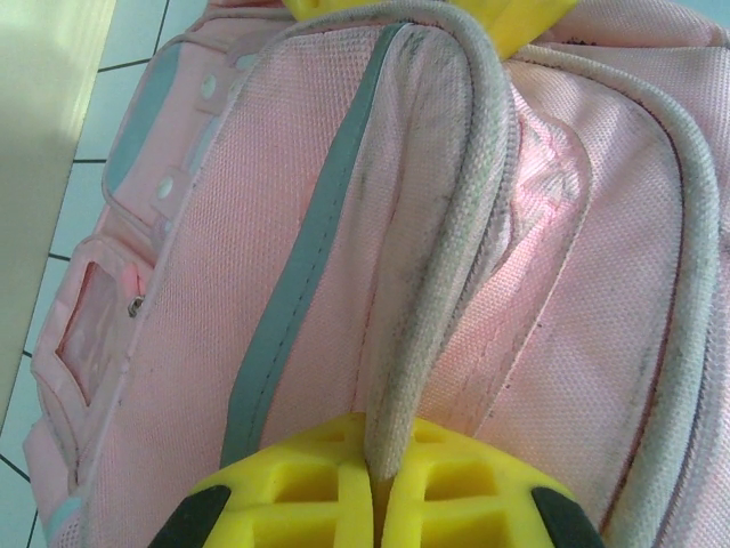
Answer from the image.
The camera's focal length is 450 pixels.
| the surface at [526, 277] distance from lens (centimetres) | 9.5 |
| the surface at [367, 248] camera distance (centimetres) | 9.8 |
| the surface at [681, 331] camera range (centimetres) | 8.5 |
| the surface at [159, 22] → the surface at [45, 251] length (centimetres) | 25.2 |
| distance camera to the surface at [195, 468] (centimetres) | 14.0 |
